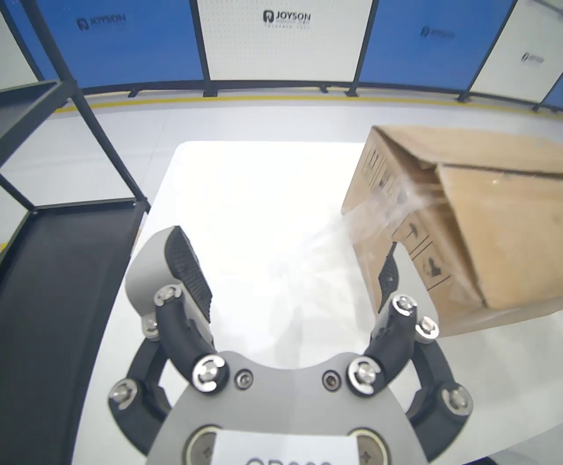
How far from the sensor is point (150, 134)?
153.2 centimetres

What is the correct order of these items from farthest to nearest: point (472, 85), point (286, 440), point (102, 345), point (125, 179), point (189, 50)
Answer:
point (472, 85)
point (189, 50)
point (125, 179)
point (102, 345)
point (286, 440)

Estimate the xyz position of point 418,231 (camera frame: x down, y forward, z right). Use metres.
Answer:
(-0.001, 0.195, 0.123)

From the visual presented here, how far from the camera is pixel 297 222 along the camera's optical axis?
0.38 meters

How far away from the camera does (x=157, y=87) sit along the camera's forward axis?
6.134 ft

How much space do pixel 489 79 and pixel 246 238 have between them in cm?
354.5

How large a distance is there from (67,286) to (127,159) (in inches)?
47.48

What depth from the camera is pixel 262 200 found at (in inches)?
15.77

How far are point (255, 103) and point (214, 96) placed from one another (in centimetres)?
41.7

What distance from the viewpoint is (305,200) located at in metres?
0.41

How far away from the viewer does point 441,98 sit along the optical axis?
240.1cm

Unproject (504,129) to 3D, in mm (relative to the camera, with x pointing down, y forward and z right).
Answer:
(-1132, 2094, 2395)

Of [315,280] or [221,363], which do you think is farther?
[315,280]

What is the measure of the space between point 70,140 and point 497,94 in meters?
4.42

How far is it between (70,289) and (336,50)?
8.301 ft

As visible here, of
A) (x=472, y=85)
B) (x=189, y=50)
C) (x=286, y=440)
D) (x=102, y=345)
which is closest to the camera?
(x=286, y=440)

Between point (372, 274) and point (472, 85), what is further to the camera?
point (472, 85)

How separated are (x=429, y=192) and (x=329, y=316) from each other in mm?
192

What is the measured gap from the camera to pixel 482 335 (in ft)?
0.91

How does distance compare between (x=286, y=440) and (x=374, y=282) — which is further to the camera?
(x=374, y=282)

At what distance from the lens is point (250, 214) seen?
14.86 inches

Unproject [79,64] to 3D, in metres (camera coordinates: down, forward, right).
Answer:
(-1.432, 1.608, -1.782)

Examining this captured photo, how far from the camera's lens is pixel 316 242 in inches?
13.95
